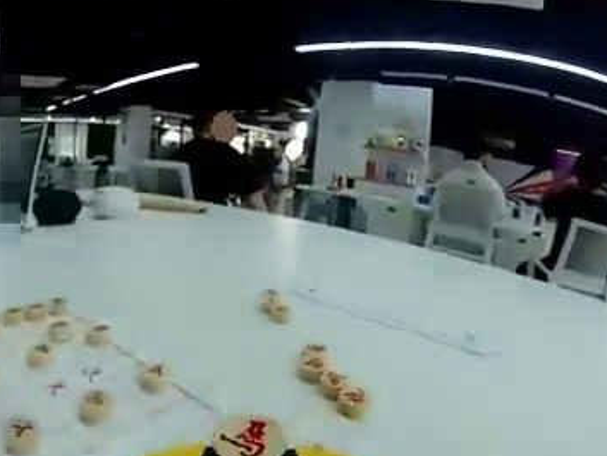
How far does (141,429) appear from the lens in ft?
0.642

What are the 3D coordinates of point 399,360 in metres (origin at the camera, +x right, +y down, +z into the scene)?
(0.103, 0.132, 0.348)

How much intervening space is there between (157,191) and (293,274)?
1351mm

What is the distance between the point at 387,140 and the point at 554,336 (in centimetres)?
375.9

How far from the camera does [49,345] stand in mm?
265

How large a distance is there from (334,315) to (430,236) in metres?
2.297

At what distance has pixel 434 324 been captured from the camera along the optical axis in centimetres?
45.1

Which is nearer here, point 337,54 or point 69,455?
point 69,455

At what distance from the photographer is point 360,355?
0.349 meters

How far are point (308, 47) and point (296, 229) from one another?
3975mm

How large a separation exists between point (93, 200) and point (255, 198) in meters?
1.149

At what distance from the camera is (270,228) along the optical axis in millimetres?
962

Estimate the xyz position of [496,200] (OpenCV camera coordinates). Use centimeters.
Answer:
(133.4, -22.7, 225.9)

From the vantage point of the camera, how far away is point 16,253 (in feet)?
1.662

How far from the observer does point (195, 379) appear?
0.267 metres

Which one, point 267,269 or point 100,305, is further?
point 267,269

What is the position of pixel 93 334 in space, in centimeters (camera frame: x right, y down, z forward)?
(-19.4, 9.6, 28.6)

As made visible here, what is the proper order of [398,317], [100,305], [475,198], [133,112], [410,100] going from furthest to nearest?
[133,112], [410,100], [475,198], [398,317], [100,305]

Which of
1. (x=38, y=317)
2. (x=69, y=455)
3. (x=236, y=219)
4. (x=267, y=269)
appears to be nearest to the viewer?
(x=69, y=455)

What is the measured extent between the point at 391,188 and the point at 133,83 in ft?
13.986

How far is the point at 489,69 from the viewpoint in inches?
163.89

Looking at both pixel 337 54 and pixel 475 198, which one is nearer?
pixel 475 198

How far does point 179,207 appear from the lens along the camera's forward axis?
1133mm
